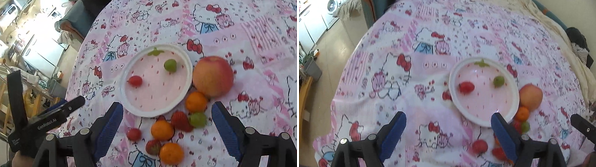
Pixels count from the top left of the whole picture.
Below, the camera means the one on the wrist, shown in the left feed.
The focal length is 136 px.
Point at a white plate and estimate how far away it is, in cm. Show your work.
Position in the image: (128, 97)
Edge pixels: (130, 112), (181, 48)
Size in the image = sqrt((181 - 130)**2 + (112 - 48)**2) = 82 px
Physical size ~ 19.7 cm
Distance from the camera = focal length * physical size / size in the image = 136 * 19.7 / 82 = 32.7 cm
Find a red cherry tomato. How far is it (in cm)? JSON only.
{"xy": [135, 80], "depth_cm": 34.1}
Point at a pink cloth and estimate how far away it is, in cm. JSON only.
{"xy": [271, 36], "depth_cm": 24.7}
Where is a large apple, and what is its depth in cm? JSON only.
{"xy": [212, 76], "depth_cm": 22.3}
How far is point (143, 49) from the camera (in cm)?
38.1
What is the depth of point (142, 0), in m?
0.605
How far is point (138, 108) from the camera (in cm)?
30.3
